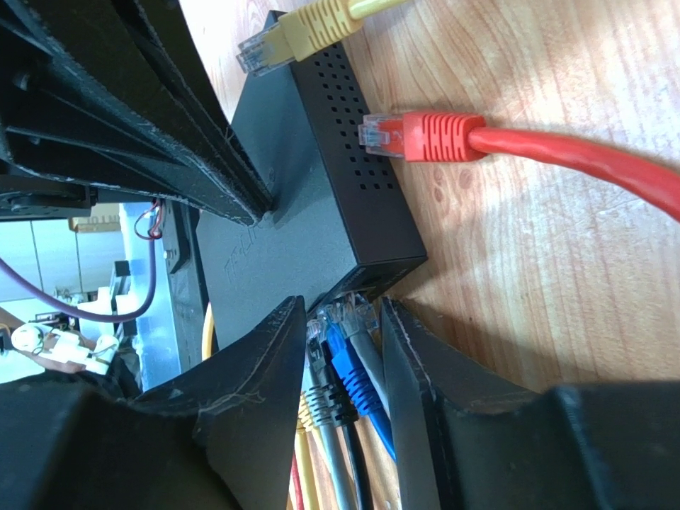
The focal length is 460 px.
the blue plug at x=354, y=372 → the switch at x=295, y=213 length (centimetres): 6
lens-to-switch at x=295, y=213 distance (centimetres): 16
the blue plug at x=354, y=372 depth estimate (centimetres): 14
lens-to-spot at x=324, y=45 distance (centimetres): 13
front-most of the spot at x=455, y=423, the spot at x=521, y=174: spot at x=455, y=423
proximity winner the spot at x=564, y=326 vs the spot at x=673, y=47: spot at x=673, y=47
